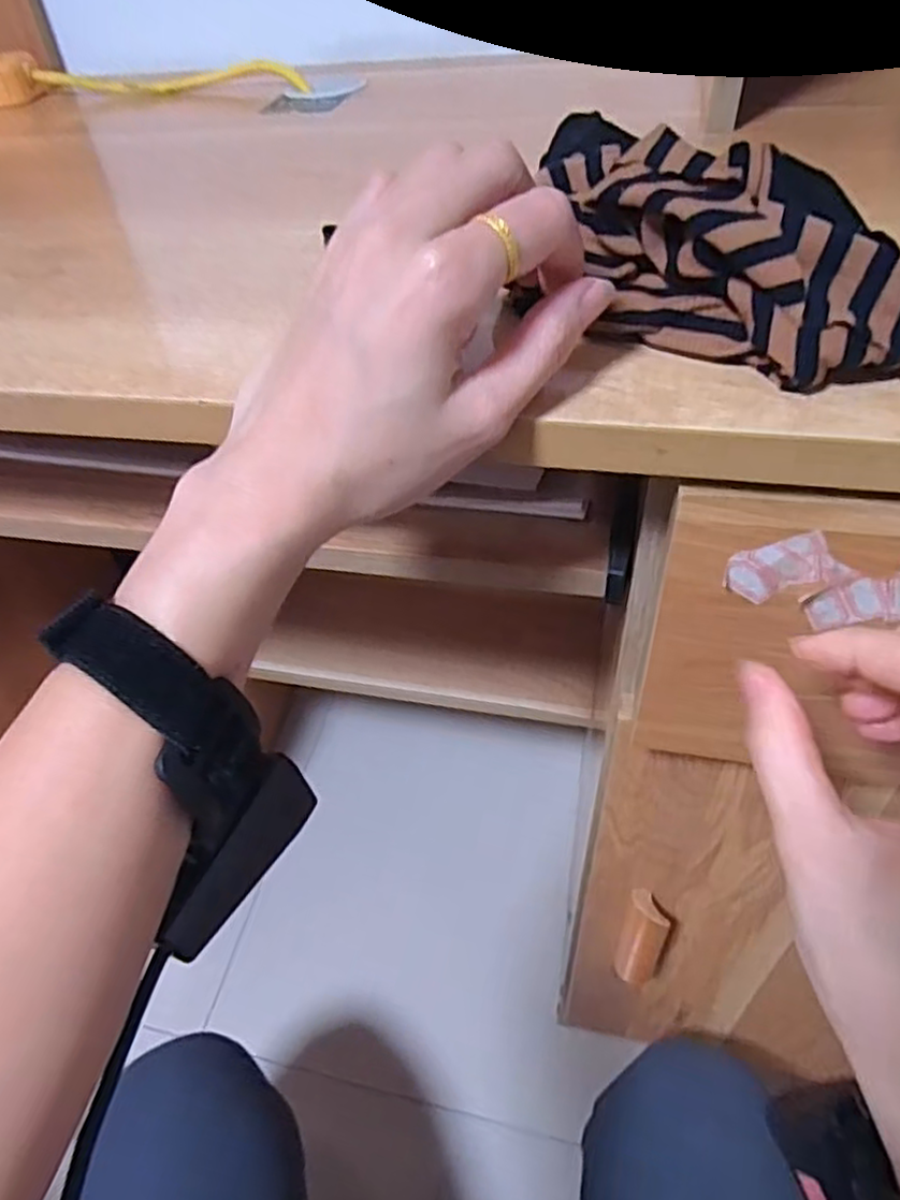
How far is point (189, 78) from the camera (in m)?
0.61
